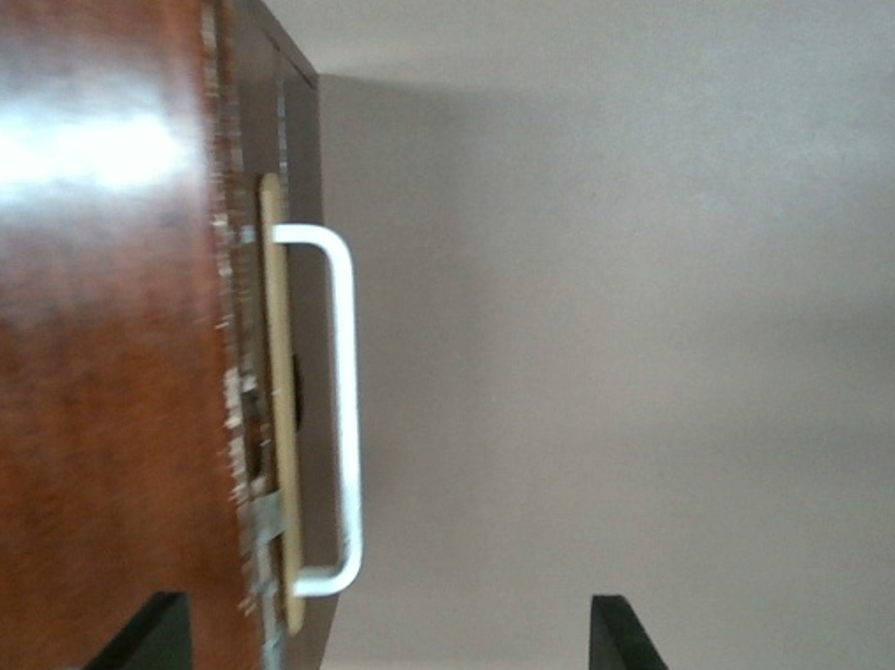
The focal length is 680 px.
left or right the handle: left
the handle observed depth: 31.3 cm
